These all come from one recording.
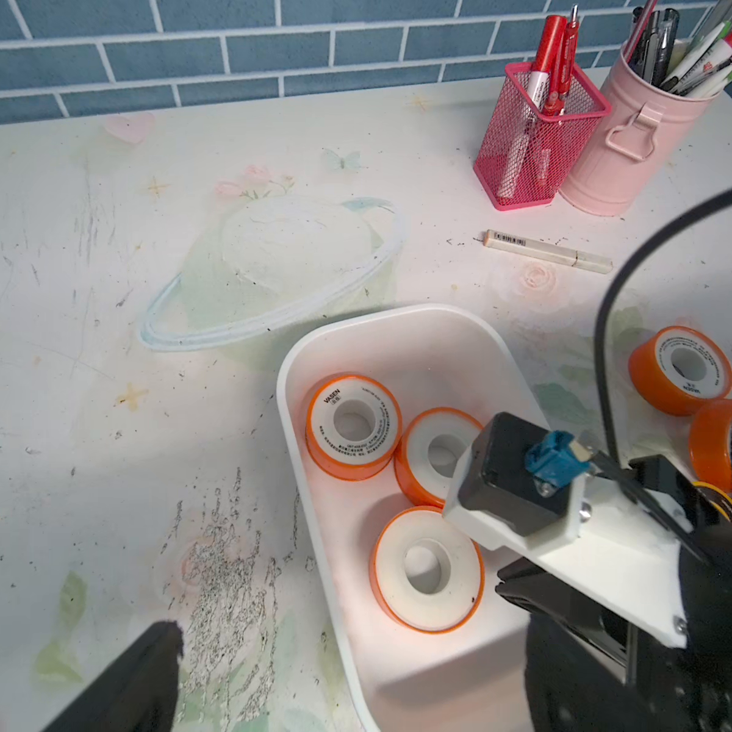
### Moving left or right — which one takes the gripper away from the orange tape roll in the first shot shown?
left

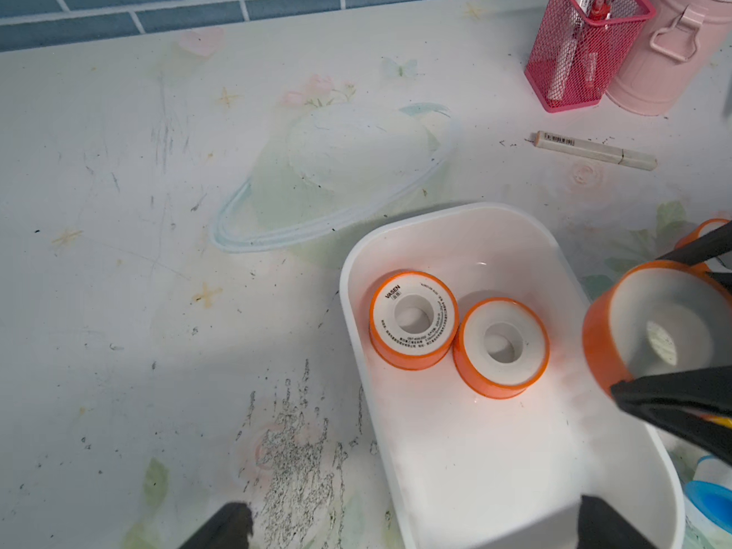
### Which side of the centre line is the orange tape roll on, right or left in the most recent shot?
right

